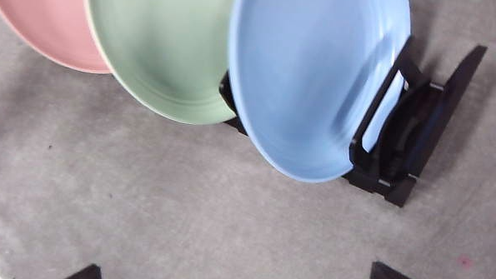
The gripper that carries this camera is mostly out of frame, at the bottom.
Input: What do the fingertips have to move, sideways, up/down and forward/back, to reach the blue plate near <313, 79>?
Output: 6.4 cm to the right, 4.1 cm up, 21.8 cm forward
